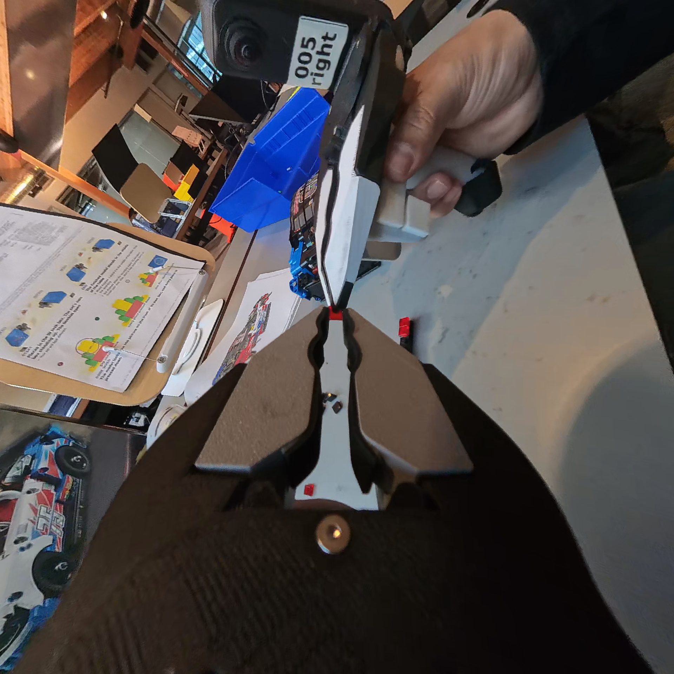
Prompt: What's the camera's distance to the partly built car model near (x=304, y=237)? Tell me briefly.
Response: The depth is 328 millimeters.

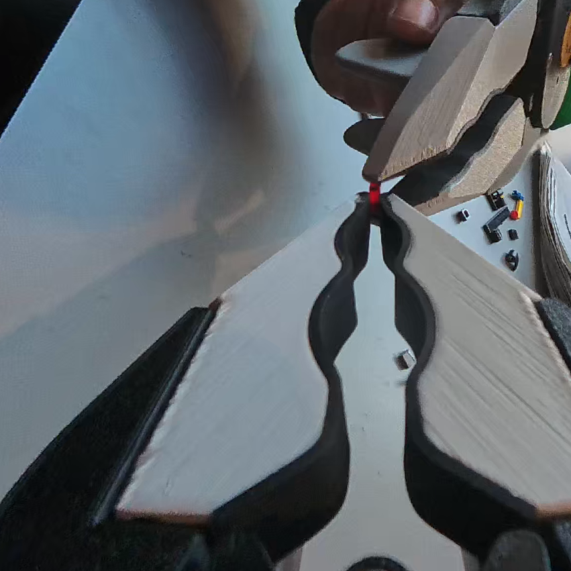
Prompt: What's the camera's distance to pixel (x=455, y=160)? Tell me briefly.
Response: The depth is 167 millimeters.

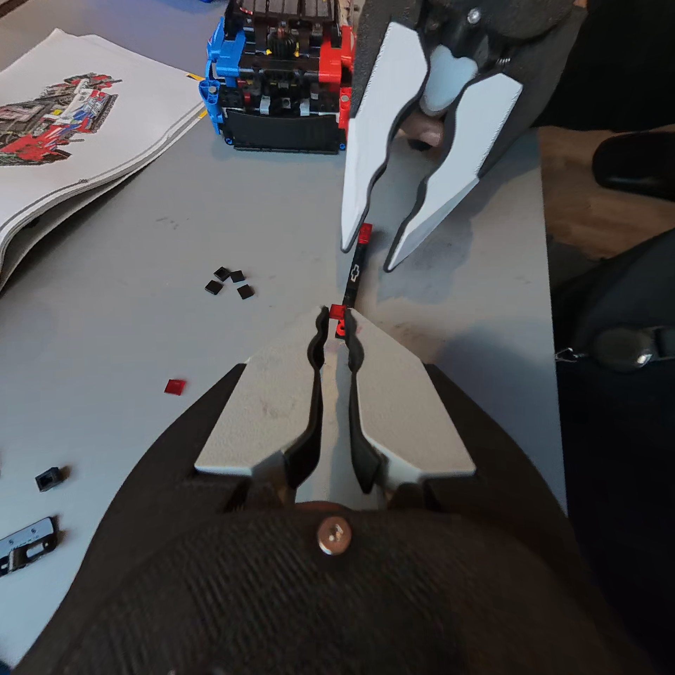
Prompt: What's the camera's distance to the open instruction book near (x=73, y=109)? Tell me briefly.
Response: The depth is 249 millimeters.

